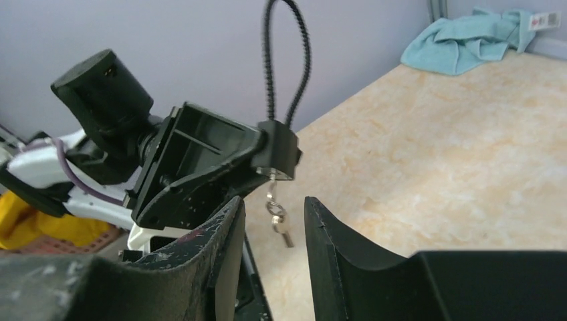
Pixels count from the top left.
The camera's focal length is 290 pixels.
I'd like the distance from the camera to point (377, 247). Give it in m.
0.084 m
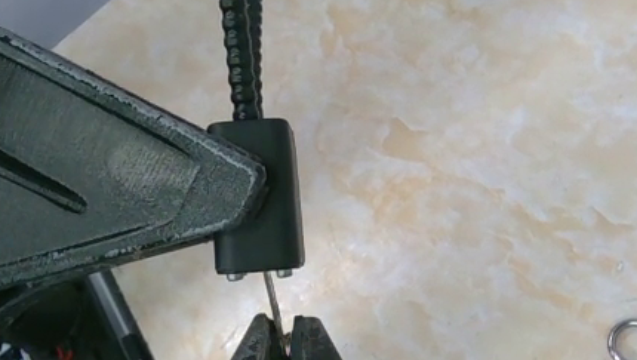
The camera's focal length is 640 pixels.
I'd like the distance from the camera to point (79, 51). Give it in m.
0.623 m
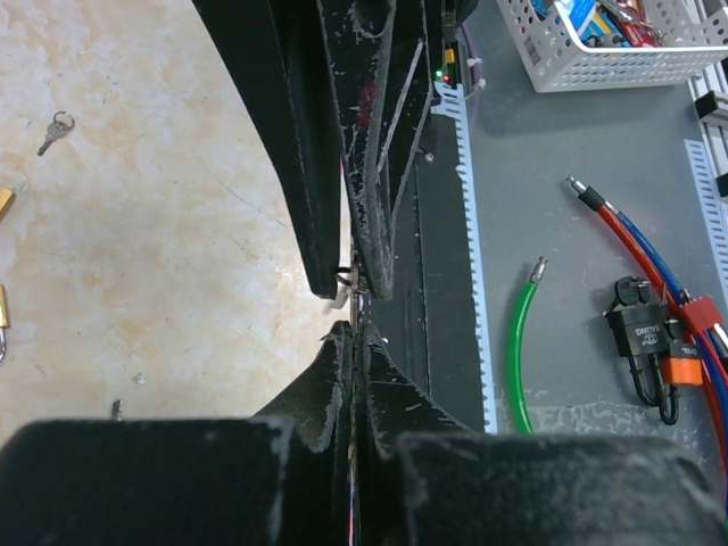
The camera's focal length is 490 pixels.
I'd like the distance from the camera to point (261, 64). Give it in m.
0.116 m
